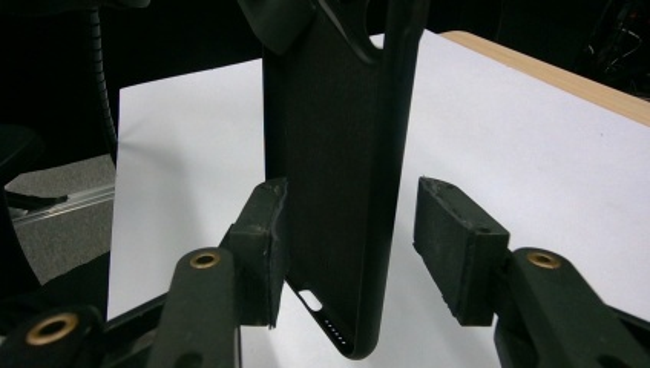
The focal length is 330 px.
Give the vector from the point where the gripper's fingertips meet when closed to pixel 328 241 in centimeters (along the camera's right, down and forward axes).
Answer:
(-0.7, 1.5, 1.4)

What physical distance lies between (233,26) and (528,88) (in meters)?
1.073

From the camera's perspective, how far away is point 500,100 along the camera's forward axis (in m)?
0.385

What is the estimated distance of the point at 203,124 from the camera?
1.248 ft

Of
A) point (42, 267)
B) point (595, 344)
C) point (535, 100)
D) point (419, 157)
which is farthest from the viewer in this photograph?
point (42, 267)

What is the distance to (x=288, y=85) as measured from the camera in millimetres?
130

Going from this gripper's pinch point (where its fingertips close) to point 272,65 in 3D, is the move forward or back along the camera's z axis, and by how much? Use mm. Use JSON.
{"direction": "forward", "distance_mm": 18}

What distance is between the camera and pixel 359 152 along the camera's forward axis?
10.4 cm

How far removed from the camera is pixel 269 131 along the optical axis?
144 mm

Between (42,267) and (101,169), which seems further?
(101,169)

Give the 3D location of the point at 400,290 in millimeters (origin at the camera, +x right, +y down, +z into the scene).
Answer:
(49, 69, 213)

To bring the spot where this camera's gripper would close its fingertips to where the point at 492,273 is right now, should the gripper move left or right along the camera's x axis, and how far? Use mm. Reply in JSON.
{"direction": "right", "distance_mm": 28}

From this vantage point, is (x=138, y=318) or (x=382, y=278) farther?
(x=382, y=278)

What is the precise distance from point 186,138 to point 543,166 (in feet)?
1.156

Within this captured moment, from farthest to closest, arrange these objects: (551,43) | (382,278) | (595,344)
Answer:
(551,43) → (382,278) → (595,344)

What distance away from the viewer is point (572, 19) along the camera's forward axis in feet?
4.171

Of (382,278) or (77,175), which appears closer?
(382,278)

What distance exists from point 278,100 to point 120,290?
0.183 metres

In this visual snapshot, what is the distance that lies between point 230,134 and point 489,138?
269mm

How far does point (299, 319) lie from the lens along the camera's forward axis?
0.202 metres

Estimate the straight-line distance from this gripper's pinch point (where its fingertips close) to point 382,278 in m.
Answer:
0.026

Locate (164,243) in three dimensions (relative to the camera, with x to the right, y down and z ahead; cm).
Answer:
(-12.2, 4.6, 25.3)

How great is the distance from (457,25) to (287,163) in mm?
1536

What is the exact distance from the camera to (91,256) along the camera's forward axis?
1.052 meters

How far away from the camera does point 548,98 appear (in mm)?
383

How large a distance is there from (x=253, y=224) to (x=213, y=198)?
22.9 centimetres

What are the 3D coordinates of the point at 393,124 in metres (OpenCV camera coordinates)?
(0.018, -0.015, 0.088)
